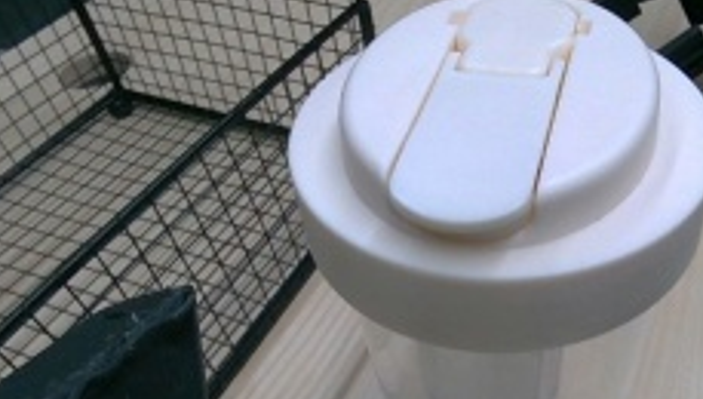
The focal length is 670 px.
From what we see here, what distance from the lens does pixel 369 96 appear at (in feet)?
0.419

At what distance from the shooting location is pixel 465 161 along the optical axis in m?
0.110

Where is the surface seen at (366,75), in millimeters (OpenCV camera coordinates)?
(3, -24, 134)

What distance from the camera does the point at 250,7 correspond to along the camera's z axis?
56.0 cm

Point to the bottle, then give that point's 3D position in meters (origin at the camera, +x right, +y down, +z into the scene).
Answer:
(504, 277), at (0.024, 0.012, 0.103)

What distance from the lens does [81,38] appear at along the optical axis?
0.557 meters

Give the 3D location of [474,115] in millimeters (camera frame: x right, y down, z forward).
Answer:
(22, -15, 118)

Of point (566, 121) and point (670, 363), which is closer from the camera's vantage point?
point (566, 121)

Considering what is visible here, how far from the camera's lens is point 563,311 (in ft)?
0.349

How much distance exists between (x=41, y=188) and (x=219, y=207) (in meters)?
0.114

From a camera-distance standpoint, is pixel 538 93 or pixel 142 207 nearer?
pixel 538 93

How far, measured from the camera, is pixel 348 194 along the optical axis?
0.401 ft

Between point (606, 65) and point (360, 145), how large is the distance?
4.9 cm

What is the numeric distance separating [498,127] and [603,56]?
0.095ft

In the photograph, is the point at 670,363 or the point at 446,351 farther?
the point at 670,363

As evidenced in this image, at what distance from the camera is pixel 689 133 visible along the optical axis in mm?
118

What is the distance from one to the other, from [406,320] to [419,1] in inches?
17.53

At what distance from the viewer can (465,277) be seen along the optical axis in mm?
105
